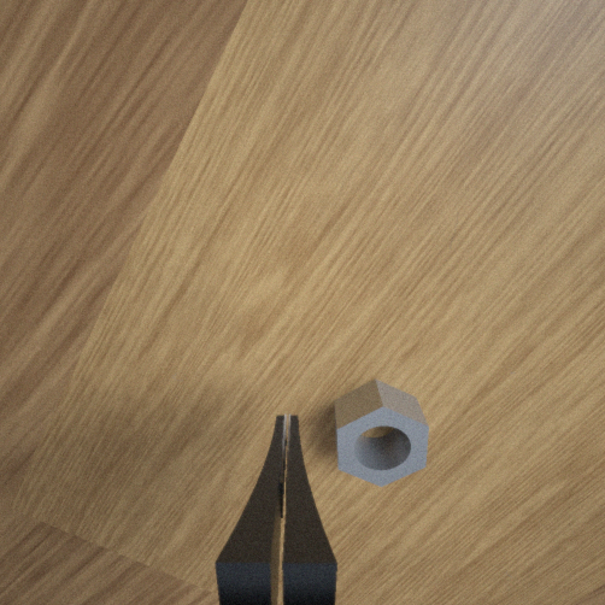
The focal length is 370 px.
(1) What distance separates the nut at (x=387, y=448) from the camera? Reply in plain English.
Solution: About 176 mm.
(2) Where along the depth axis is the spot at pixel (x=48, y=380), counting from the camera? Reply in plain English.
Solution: 176 mm.
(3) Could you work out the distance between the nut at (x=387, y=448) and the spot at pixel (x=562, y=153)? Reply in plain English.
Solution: That's roughly 141 mm.
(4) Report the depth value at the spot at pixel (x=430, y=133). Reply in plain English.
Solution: I'd say 133 mm.
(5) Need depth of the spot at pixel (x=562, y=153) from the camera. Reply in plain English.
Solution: About 135 mm.
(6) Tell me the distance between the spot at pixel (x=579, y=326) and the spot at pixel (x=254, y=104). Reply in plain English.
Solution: 160 mm
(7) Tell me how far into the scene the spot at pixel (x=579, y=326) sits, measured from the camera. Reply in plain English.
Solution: Estimated at 161 mm.
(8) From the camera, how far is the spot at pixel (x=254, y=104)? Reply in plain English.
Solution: 130 mm, roughly.
